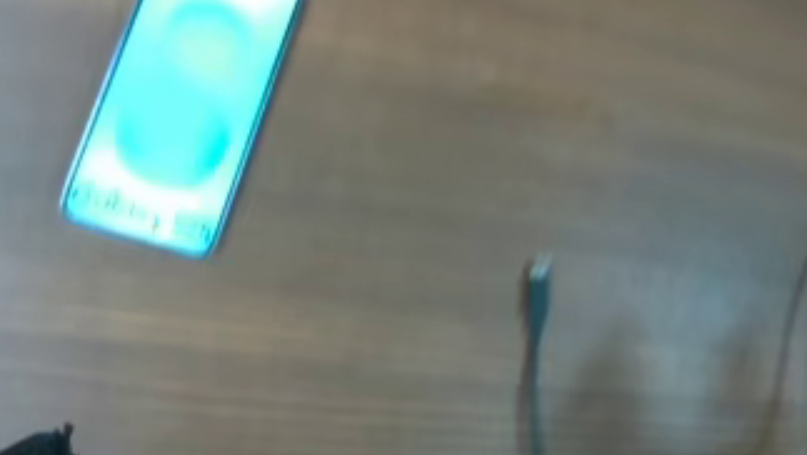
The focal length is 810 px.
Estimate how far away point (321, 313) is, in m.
0.408
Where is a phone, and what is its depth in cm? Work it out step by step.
Location: (183, 96)
Edge pixels: (113, 62), (262, 115)
Size in pixels = sqrt((262 - 113)^2 + (115 - 62)^2) = 158 px
Actual size ≈ 7.1 cm
Distance from the camera = focal length * actual size / size in pixels = 810 * 7.1 / 158 = 36.4 cm
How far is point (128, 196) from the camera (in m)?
0.375
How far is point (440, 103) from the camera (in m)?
0.438
